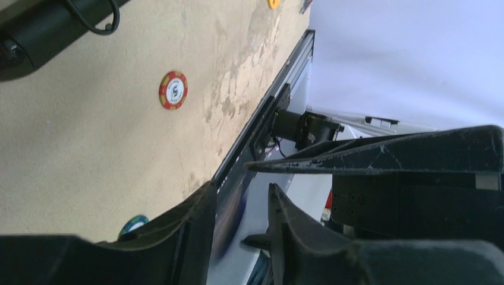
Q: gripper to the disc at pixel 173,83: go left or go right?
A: left
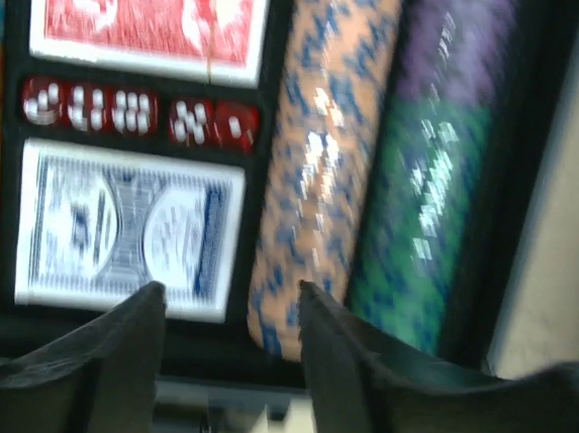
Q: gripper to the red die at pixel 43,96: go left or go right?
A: left
